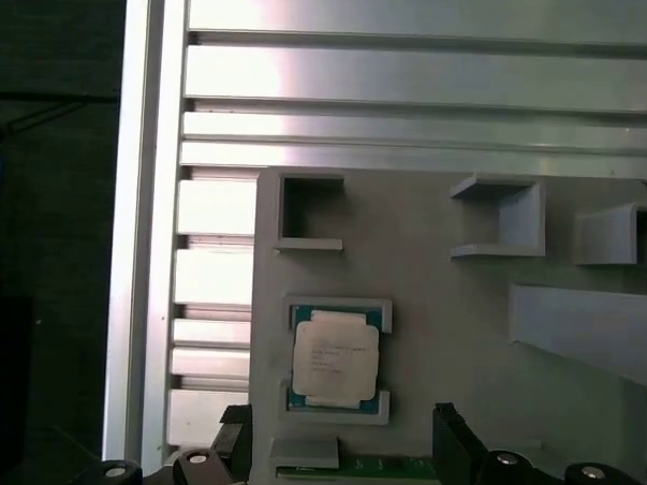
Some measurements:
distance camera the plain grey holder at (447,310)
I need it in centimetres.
23.3 cm
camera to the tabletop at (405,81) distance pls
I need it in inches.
9.8 in
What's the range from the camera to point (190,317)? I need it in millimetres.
243 mm
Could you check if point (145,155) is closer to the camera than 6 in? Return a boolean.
false
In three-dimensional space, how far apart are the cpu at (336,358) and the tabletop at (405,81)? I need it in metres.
0.161 m
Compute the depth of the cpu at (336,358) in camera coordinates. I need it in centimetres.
21.7 cm
